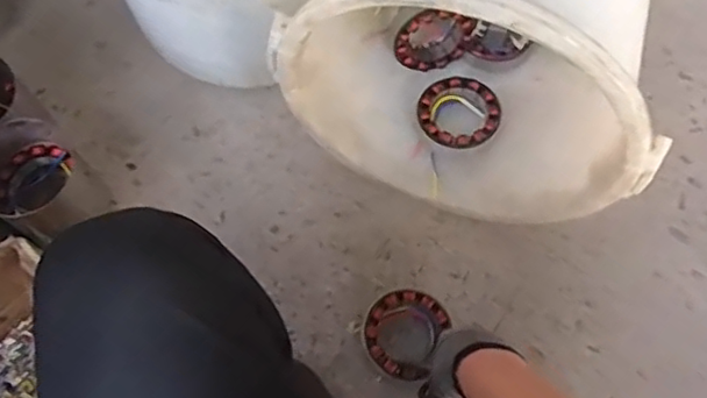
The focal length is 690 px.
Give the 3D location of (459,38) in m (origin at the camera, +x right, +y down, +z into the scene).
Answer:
(0.151, -0.227, 0.976)

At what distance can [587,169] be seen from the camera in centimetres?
85.5

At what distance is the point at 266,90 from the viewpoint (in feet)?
3.362

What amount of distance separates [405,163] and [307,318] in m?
0.249

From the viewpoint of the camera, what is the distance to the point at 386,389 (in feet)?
2.876

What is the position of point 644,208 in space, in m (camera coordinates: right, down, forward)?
(0.411, 0.014, 0.971)

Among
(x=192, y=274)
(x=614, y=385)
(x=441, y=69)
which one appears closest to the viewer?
(x=192, y=274)

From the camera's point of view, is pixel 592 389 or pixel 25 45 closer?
pixel 592 389

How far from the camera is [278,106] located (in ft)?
3.328

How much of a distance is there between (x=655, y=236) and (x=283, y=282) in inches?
20.33

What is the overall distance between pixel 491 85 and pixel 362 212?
0.271m

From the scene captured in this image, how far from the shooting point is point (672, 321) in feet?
3.003

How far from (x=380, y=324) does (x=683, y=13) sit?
2.280 ft

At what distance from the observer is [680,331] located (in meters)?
0.915

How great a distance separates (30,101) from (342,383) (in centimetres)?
51.7

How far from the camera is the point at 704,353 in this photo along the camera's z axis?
0.909 m

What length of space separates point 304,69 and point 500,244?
355 millimetres

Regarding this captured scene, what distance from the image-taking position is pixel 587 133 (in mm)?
886

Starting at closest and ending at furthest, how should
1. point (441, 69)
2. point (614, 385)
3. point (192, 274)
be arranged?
point (192, 274) → point (614, 385) → point (441, 69)

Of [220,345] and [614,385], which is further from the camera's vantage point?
[614,385]

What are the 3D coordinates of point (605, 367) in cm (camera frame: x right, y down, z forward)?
(33.1, 22.1, 90.5)

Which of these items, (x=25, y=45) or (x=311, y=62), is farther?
(x=25, y=45)

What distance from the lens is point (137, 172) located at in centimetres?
95.7
